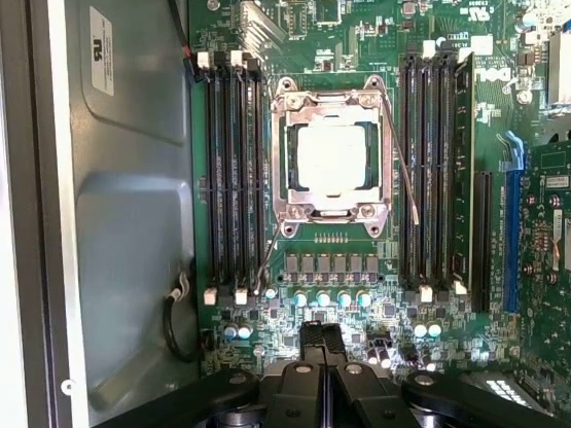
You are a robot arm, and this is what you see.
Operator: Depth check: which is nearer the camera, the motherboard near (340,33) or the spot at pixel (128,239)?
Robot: The spot at pixel (128,239) sits closer.
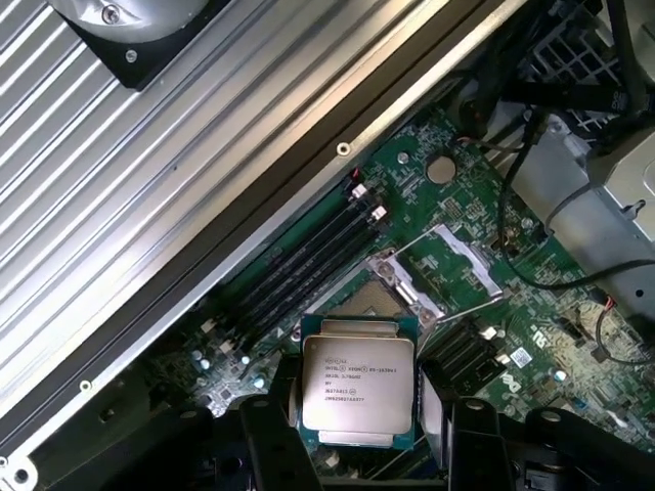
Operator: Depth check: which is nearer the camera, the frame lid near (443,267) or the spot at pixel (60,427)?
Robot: The spot at pixel (60,427) sits closer.
